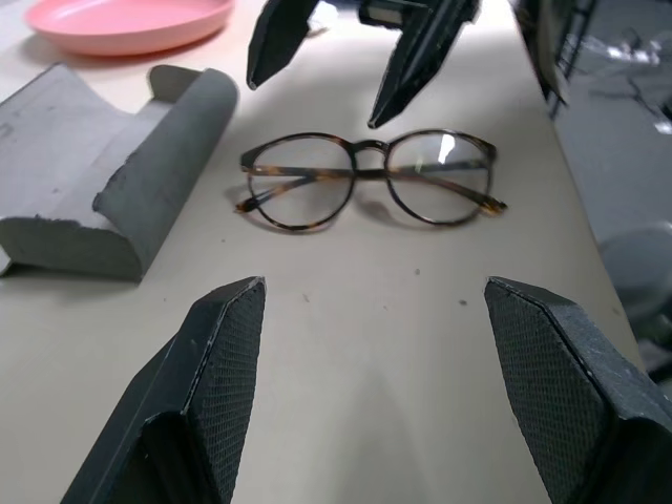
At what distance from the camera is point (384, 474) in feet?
0.404

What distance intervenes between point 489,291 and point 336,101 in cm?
22.9

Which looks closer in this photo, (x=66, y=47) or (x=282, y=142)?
(x=282, y=142)

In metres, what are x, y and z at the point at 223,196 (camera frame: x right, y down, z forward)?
(-0.061, -0.031, 0.224)

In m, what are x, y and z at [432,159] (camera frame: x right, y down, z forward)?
(0.055, -0.056, 0.241)

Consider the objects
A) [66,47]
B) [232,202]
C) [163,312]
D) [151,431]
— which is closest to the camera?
[151,431]

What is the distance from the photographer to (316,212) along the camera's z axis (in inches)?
8.34

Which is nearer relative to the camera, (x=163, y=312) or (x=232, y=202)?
(x=163, y=312)

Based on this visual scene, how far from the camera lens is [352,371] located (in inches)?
5.80

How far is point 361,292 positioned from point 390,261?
2.2 cm

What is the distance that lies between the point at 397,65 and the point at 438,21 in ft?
0.079

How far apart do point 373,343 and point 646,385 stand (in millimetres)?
101

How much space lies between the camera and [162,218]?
0.190 meters

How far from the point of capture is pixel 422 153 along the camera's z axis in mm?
245

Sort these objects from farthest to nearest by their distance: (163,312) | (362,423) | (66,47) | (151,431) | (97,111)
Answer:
(66,47) → (97,111) → (163,312) → (362,423) → (151,431)

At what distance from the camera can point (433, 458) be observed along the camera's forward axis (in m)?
0.125

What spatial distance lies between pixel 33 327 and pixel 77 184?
3.92 inches

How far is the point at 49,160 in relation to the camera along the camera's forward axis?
0.806 ft

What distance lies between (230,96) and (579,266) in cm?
22.3

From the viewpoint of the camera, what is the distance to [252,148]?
0.846 feet

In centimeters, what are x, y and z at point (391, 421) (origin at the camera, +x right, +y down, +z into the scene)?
(1.8, 5.4, 13.4)

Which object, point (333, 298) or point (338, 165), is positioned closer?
point (333, 298)

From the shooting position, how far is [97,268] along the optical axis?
18.1cm
